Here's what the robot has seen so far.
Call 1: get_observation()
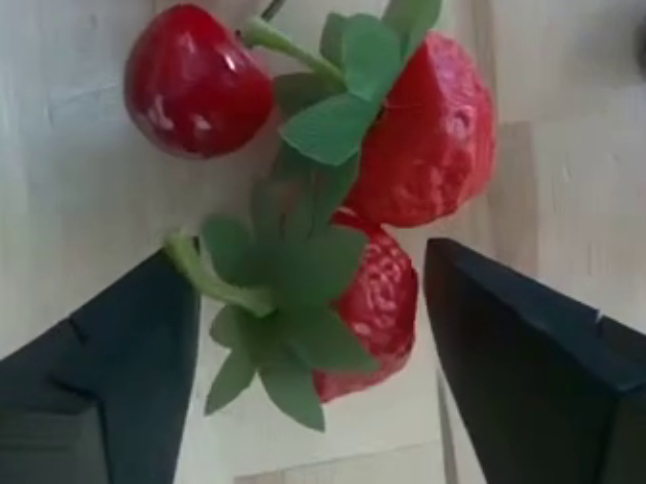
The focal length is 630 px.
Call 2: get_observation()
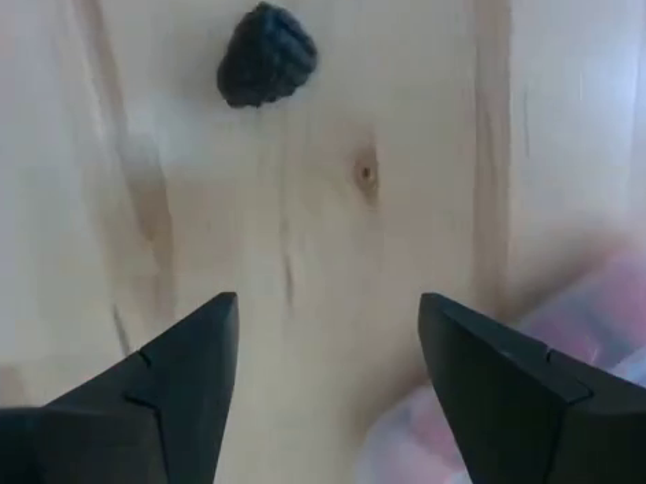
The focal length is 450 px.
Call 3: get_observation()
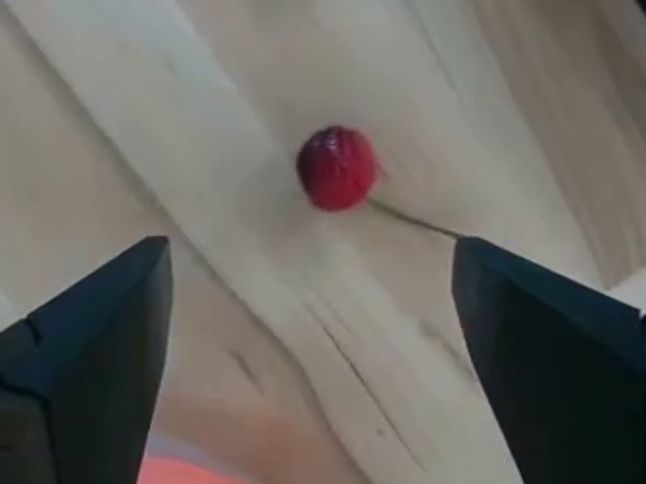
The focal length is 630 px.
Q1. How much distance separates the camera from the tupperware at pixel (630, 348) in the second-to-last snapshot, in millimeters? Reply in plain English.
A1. I'd estimate 162 millimetres.

